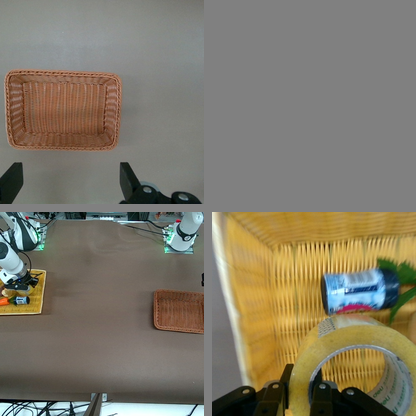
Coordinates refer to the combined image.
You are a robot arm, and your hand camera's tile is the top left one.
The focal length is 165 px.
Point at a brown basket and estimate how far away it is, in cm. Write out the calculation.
Pixel: (61, 72)
Edges: (5, 108), (120, 111)
Apparent size = √((120 − 5)² + (111 − 108)²) = 115 px
True size ≈ 34.0 cm
Depth = focal length × true size / apparent size = 165 × 34.0 / 115 = 48.8 cm
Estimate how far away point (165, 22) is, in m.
0.52
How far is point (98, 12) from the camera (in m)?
0.51
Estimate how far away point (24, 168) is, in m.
0.58
